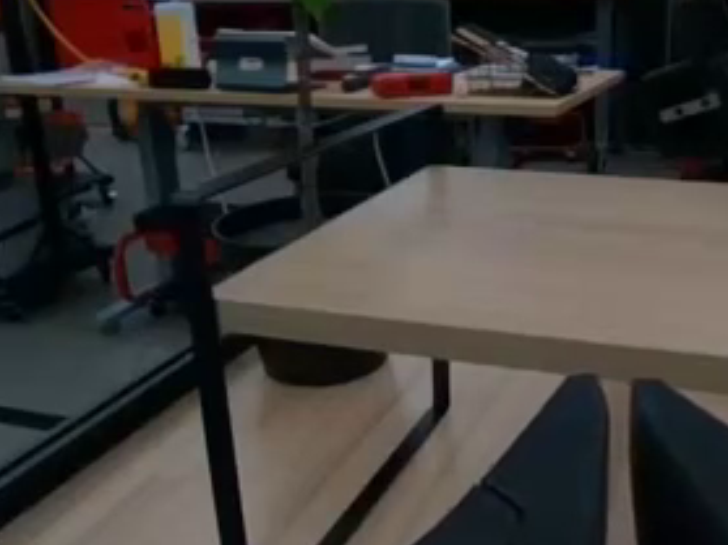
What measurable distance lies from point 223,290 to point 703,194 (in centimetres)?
21.6

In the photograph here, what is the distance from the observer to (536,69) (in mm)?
2149

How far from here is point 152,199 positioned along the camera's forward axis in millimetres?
3163

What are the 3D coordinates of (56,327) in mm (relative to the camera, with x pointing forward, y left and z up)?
(2980, 968, -179)

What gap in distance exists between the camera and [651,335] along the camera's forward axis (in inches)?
9.28

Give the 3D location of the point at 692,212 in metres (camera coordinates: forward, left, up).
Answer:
(0.342, -0.140, 0.026)

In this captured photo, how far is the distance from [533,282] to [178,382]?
0.322m

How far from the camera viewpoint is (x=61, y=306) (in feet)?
10.335

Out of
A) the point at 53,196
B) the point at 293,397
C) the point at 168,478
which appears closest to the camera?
the point at 168,478

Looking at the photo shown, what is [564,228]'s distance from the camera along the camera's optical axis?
33.8 centimetres

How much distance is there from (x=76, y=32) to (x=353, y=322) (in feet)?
9.399

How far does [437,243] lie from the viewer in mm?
332

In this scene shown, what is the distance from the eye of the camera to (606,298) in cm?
26.5

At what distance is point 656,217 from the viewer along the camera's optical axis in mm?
342

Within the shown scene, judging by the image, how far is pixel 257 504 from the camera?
434mm

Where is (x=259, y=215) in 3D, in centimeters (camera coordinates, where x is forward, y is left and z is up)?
(57.8, 6.5, 3.7)

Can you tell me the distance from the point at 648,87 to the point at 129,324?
2.571m

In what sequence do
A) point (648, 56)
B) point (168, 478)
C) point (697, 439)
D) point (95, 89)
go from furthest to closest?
point (648, 56), point (95, 89), point (168, 478), point (697, 439)

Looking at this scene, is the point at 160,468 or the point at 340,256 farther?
the point at 160,468

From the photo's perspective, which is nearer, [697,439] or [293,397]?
[697,439]

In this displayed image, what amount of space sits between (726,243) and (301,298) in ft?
0.519

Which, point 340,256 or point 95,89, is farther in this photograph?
point 95,89

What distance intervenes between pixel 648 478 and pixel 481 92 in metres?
2.155
